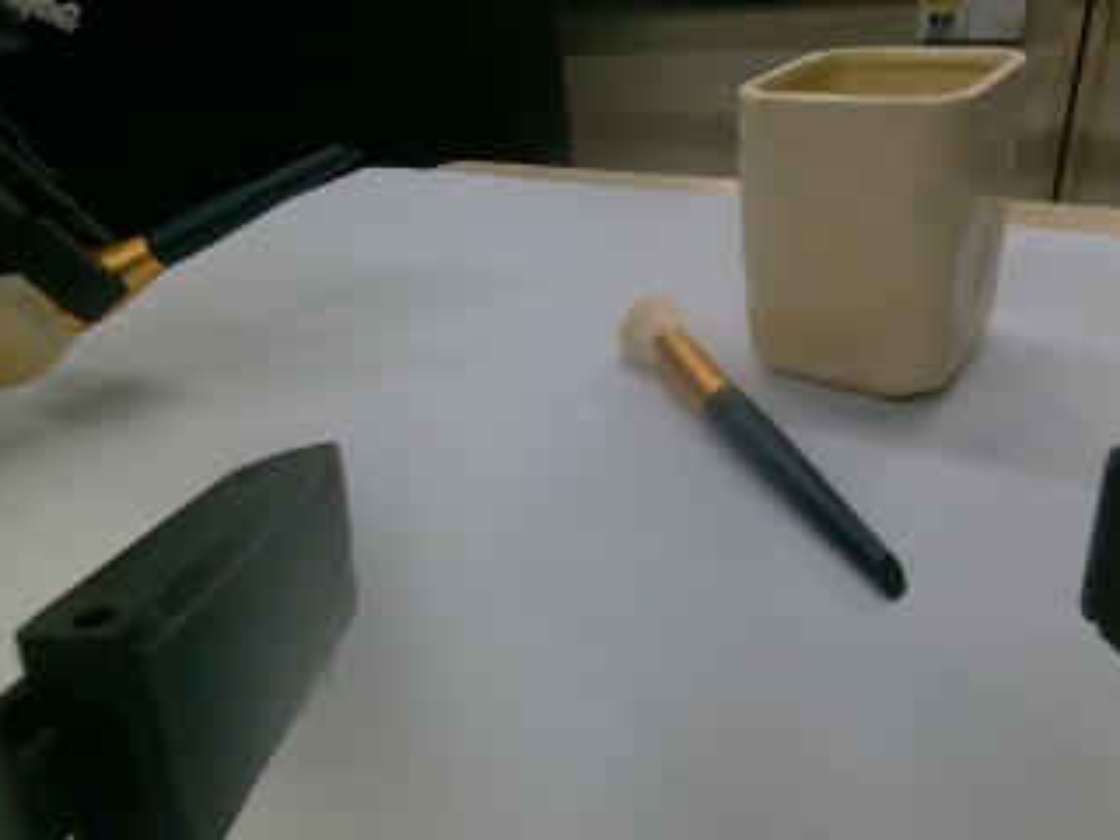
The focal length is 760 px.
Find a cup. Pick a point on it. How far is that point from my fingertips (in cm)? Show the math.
Where the fingertips would meet: pixel (706, 476), depth ≈ 11.2 cm
Cup: pixel (876, 127), depth ≈ 22.8 cm
Ahead = object depth - fingertip depth = 22.8 - 11.2 = 11.6 cm
Right of the fingertips ≈ 6.1 cm
Down from the fingertips ≈ -9.7 cm
Distance = √(ahead² + right² + down²) = √(11.6² + 6.1² + (-9.7)²) = 16.3 cm
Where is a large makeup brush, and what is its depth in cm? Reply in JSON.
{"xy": [659, 344], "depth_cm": 30.7}
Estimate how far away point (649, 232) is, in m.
0.462
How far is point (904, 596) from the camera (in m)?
0.207
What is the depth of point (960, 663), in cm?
18.8
